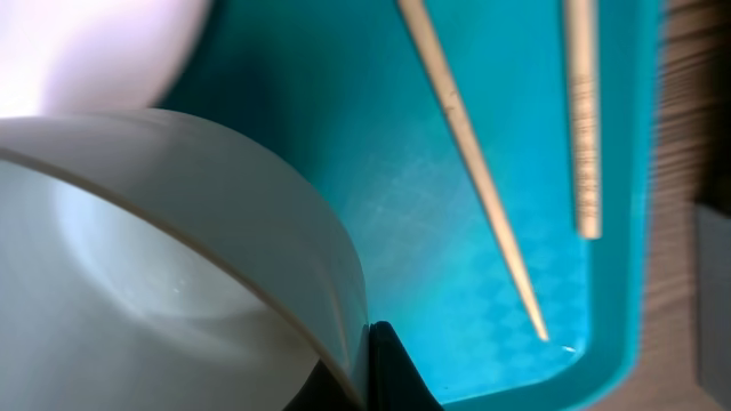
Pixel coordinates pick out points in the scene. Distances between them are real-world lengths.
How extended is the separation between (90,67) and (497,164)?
14.2 cm

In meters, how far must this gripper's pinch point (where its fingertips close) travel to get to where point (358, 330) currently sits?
0.02

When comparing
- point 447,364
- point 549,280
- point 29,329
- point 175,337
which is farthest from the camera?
point 447,364

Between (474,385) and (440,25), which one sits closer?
(440,25)

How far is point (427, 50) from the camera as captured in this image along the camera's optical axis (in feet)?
0.39

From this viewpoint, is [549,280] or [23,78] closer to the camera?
[23,78]

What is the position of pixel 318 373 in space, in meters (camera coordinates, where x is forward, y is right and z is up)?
(0.066, -0.009, -0.030)

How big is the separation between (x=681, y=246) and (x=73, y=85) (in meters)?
0.25

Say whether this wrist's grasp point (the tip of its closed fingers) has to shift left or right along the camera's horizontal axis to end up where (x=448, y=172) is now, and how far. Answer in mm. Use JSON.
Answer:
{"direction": "right", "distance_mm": 32}

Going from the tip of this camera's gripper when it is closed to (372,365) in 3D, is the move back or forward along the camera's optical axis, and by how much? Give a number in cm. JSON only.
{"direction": "back", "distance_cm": 1.8}

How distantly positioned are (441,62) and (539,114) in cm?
4.2

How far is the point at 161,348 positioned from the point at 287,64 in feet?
0.35

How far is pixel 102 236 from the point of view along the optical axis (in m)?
0.12

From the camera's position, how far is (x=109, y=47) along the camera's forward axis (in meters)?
0.11

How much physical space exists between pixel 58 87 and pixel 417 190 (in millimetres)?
127

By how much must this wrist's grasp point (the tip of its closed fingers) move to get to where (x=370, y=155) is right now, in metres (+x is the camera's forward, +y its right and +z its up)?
(0.044, 0.002, 0.053)

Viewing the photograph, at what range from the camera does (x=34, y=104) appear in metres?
0.12

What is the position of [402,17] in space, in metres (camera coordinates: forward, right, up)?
(0.115, 0.011, 0.059)

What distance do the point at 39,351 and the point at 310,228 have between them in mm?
96

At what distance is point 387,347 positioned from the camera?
0.249 feet

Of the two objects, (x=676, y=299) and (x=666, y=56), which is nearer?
(x=666, y=56)

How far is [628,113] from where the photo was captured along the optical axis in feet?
0.41

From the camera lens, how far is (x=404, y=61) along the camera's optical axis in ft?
0.40

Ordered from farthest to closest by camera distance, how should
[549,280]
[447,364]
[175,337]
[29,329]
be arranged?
[447,364], [549,280], [175,337], [29,329]

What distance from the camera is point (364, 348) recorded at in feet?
0.26

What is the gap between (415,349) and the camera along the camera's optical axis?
0.20 m

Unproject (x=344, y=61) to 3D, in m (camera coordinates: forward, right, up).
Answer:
(0.121, -0.007, 0.048)
